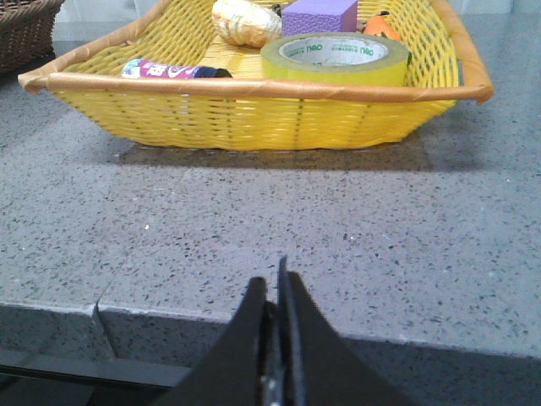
**Question:** Find the difference in distance from the camera, the spot at pixel [32, 32] versus the spot at pixel [315, 159]. (Unit: inches) No need to be exact. Leave out the unit.
**Answer:** 9

**Question:** Is the spot at pixel [242, 372] nearer the camera than the spot at pixel [109, 205], or is it the reverse?
**Answer:** spot at pixel [242, 372]

**Question:** How far are the spot at pixel [304, 98] and the spot at pixel [32, 32] from each other? (Unit: inches) No need to be exact. Leave out the unit.
**Answer:** 17

**Question:** the depth at the spot at pixel [523, 103]? (Unit: inches) No need to be exact. Leave out the unit.
**Answer:** 14

